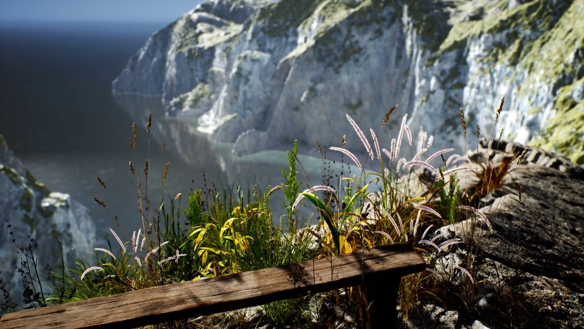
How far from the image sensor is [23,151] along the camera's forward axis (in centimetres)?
6212

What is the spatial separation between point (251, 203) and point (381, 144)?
5148 cm

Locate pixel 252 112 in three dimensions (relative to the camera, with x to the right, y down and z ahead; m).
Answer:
(-6.16, -8.18, 62.34)

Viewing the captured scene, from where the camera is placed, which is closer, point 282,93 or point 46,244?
point 46,244

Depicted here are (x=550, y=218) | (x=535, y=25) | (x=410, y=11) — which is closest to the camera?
(x=550, y=218)

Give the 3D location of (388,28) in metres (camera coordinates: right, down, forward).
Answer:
(12.04, -17.02, 49.47)

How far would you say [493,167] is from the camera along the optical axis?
197 inches

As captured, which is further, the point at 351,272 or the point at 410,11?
the point at 410,11

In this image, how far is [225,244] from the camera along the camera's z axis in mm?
3250

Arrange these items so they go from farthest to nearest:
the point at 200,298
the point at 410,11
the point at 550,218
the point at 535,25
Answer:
the point at 410,11, the point at 535,25, the point at 550,218, the point at 200,298

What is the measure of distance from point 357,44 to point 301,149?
16.6 metres

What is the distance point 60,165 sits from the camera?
187ft

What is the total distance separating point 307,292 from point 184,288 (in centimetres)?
67

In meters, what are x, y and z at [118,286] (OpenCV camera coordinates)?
(-1.29, 0.91, 2.95)

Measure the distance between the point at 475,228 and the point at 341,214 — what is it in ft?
4.86

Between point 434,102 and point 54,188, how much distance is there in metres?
46.4

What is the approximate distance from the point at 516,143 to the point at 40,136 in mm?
77342

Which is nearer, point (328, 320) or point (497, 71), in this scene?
point (328, 320)

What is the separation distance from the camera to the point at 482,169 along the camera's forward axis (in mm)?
5332

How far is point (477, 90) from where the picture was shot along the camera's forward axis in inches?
1454

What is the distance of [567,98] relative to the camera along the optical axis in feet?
72.7

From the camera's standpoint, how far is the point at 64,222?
28141 millimetres

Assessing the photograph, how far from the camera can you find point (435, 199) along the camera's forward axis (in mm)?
4348
